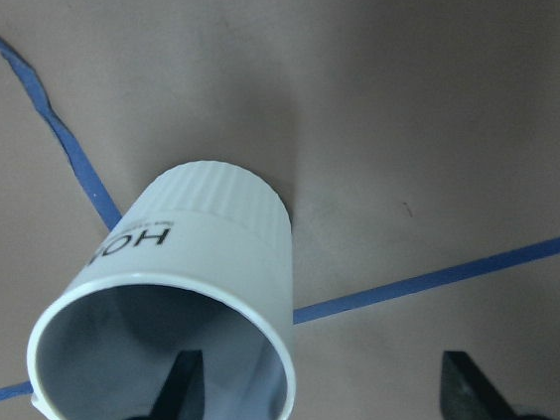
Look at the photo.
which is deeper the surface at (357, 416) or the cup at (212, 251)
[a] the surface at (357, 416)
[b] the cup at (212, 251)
[a] the surface at (357, 416)
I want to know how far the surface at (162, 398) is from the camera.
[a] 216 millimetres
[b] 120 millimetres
[b] 120 millimetres
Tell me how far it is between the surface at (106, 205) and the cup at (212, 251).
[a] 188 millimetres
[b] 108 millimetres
[b] 108 millimetres
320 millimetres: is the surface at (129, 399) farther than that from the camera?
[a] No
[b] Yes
[a] No
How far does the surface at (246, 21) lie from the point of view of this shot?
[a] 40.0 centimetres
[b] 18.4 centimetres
[b] 18.4 centimetres
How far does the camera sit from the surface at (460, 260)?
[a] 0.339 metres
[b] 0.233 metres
[b] 0.233 metres
